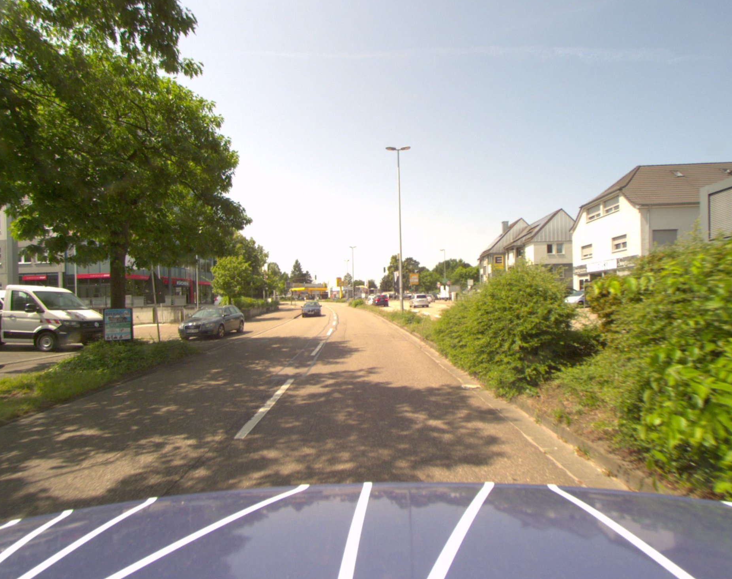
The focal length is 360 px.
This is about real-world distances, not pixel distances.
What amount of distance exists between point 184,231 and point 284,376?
7610 mm

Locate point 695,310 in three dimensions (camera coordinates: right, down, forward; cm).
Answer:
(199, 13, 215)

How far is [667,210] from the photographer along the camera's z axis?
27668mm

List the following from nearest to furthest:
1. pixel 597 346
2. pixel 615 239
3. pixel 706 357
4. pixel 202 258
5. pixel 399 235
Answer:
1. pixel 706 357
2. pixel 597 346
3. pixel 202 258
4. pixel 399 235
5. pixel 615 239

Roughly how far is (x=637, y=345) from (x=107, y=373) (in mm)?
9589

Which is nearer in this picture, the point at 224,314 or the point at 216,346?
the point at 216,346

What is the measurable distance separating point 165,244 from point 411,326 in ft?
34.1

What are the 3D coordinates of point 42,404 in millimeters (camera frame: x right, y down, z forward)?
(-5577, 1984, 6141)

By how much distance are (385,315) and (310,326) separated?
6623 millimetres

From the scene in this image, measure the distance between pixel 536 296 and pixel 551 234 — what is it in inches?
1889

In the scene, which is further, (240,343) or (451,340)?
(240,343)

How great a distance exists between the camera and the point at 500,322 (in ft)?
17.6

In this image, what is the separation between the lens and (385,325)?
2033cm

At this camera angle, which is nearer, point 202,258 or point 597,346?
point 597,346

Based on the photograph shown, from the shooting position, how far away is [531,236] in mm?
48239

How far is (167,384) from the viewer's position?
7.82m

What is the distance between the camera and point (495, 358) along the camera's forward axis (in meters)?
5.57

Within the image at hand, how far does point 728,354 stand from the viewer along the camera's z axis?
1.96 meters

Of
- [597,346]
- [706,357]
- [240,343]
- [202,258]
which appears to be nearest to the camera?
[706,357]

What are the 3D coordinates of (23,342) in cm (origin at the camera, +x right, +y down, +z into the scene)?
(-1167, 182, 1223)

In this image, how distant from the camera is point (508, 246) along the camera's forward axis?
53.2 m

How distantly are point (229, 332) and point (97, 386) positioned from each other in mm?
9788

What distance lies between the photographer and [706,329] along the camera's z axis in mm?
2169
